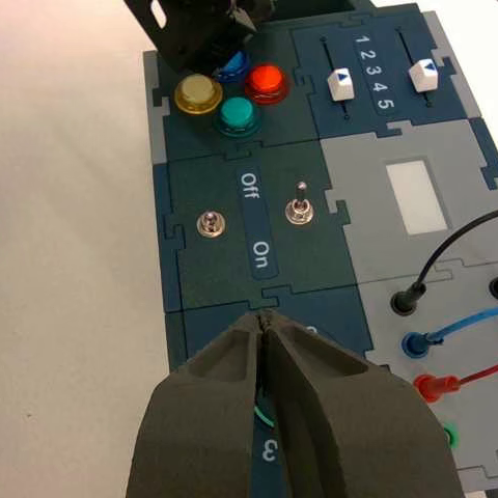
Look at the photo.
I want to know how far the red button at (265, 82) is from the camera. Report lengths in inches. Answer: 11.7 in.
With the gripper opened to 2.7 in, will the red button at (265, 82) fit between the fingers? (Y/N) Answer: Y.
